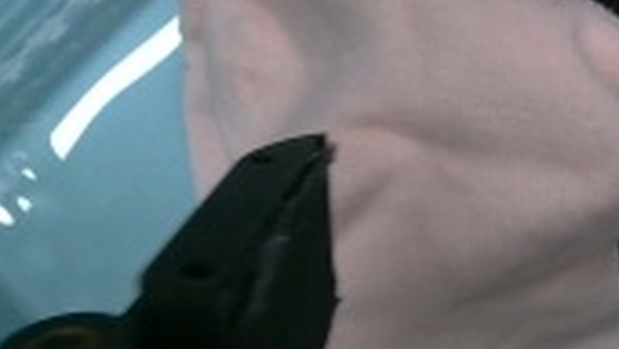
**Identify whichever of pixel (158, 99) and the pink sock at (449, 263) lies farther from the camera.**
pixel (158, 99)

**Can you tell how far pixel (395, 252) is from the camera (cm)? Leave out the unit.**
10.1

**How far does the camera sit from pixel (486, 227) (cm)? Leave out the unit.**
10.4

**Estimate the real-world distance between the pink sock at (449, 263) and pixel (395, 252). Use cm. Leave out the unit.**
0.7

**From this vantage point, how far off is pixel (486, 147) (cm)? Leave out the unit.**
11.0

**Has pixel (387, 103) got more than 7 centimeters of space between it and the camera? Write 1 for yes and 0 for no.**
1

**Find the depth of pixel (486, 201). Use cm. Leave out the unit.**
10.7

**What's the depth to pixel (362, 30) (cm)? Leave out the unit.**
9.9

